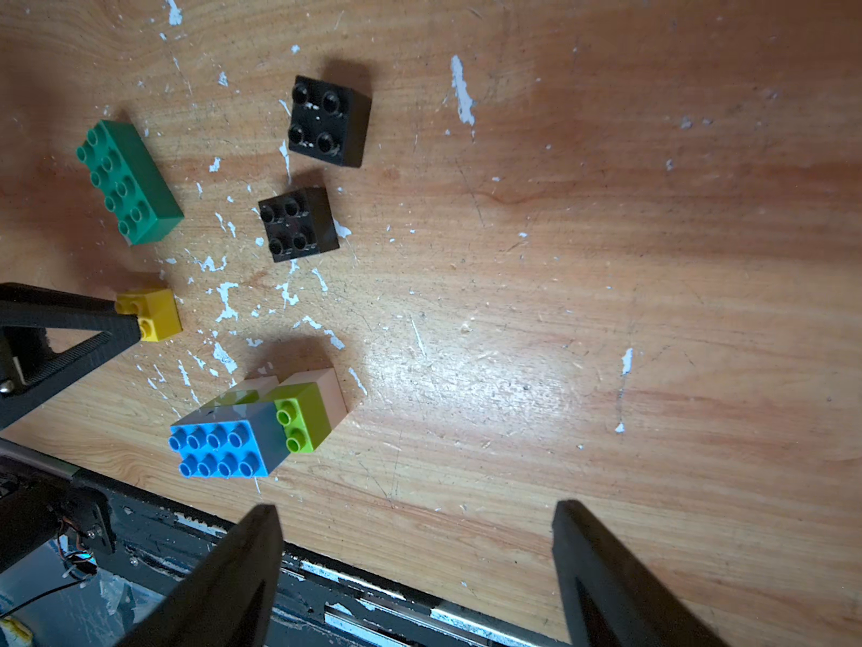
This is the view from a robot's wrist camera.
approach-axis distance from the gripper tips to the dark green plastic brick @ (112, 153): 18 centimeters
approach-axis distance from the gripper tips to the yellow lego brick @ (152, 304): 17 centimeters
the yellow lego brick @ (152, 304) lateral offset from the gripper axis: Left: 19 centimeters
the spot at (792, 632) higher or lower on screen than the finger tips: Lower
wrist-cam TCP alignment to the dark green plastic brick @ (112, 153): Left: 19 centimeters and up: 7 centimeters
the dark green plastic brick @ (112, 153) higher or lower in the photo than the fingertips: Higher
